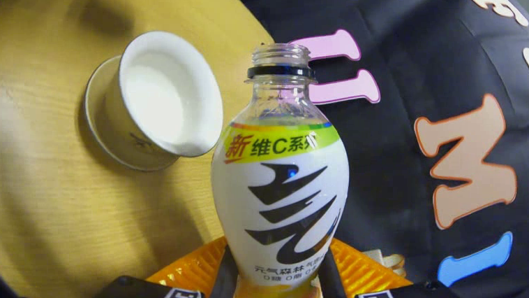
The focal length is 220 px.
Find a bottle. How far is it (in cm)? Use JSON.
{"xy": [279, 168], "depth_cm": 7.8}
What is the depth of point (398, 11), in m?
0.63
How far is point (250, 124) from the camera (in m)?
0.09
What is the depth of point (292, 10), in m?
0.71
